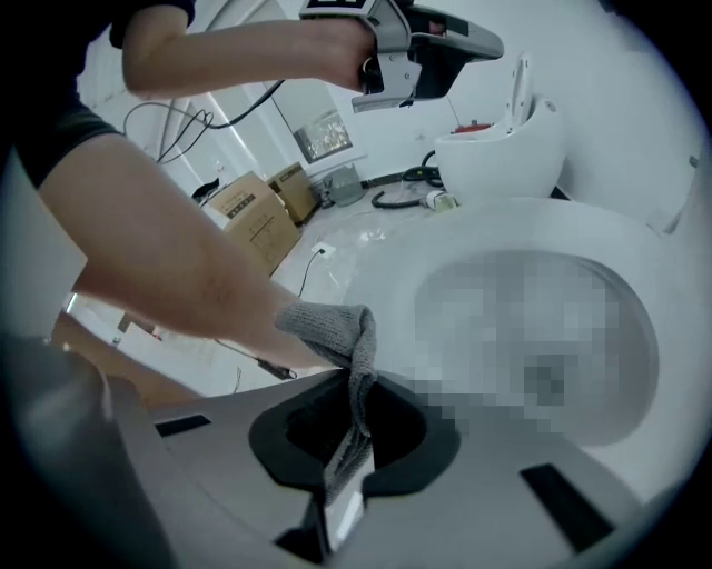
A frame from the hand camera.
(1) Tell me the distance from the viewpoint to the spot at pixel (352, 329). Reply in plain English.
Solution: From the look of it, the spot at pixel (352, 329) is 0.3 feet from the camera.
(2) Tell me the distance from the viewpoint to the spot at pixel (363, 180). Reply in plain English.
Solution: From the look of it, the spot at pixel (363, 180) is 5.4 feet from the camera.
(3) Tell me the distance from the viewpoint to the spot at pixel (215, 367). Reply in plain English.
Solution: From the look of it, the spot at pixel (215, 367) is 2.6 feet from the camera.
